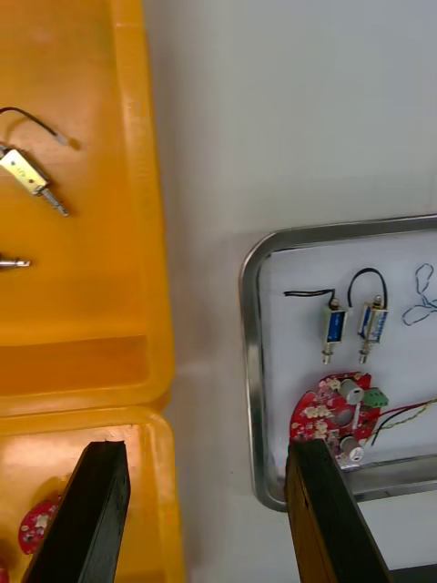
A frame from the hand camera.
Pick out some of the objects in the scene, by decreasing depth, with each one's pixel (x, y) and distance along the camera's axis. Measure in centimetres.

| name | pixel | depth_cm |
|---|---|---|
| silver metal tray | [371, 481] | 33.2 |
| red circuit board | [32, 529] | 31.6 |
| orange plastic bin | [39, 455] | 31.1 |
| red circuit board | [322, 413] | 30.9 |
| blue white twisted wire | [417, 313] | 30.7 |
| small metal solenoid | [370, 328] | 30.3 |
| orange plastic bin | [87, 324] | 28.4 |
| small metal solenoid | [334, 319] | 28.3 |
| small metal solenoid | [14, 161] | 23.0 |

